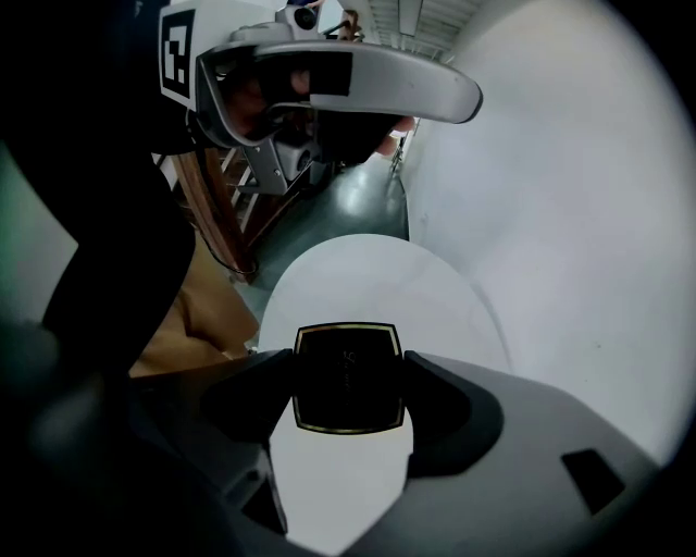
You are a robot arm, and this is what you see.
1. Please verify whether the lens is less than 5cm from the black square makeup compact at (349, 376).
Nope.
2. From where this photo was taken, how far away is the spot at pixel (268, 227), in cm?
It's about 143.3cm away.
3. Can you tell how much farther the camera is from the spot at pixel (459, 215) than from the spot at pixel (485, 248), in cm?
Something like 19.6cm.
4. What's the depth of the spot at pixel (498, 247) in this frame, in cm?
The spot at pixel (498, 247) sits about 32.0cm away.
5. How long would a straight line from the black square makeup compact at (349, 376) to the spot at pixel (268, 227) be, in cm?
That's roughly 161.7cm.
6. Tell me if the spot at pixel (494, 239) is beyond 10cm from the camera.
Yep.
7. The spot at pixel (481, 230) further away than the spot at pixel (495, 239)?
Yep.
